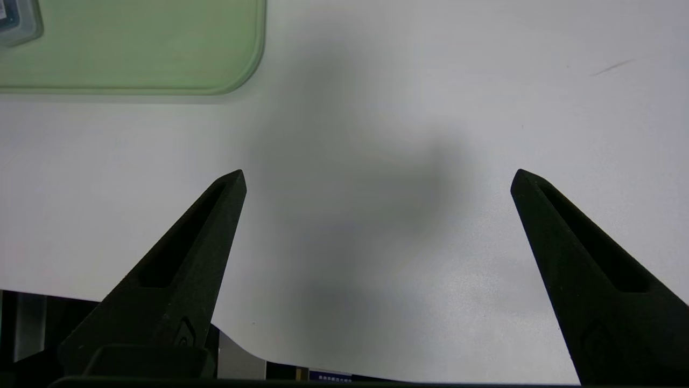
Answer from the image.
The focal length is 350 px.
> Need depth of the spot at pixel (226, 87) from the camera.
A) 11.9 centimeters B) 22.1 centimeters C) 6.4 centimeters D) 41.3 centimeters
B) 22.1 centimeters
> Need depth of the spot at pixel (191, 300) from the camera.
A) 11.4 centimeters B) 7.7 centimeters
B) 7.7 centimeters
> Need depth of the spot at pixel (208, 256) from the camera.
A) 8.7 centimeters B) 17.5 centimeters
A) 8.7 centimeters
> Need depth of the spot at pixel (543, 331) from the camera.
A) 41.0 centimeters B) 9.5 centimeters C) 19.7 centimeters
C) 19.7 centimeters
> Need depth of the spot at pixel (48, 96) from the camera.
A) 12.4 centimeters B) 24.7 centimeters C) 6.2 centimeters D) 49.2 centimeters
B) 24.7 centimeters
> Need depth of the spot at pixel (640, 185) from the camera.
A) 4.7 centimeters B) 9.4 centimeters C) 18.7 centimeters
C) 18.7 centimeters
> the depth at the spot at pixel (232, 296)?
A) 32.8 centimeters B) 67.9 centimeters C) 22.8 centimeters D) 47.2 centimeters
C) 22.8 centimeters
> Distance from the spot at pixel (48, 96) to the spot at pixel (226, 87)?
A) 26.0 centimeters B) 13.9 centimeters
B) 13.9 centimeters
